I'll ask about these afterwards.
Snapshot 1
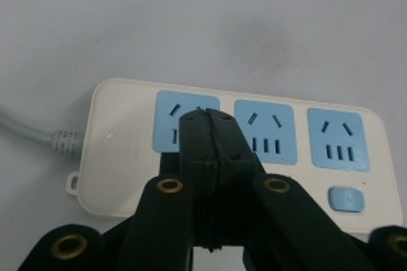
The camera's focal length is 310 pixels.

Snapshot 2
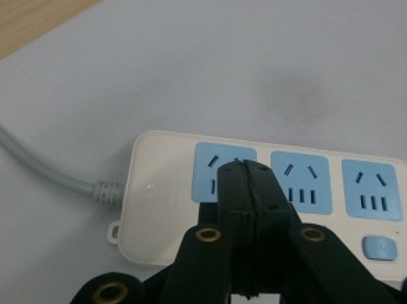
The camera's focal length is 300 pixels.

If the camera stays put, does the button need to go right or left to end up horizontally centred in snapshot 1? left
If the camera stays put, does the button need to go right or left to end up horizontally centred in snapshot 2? left
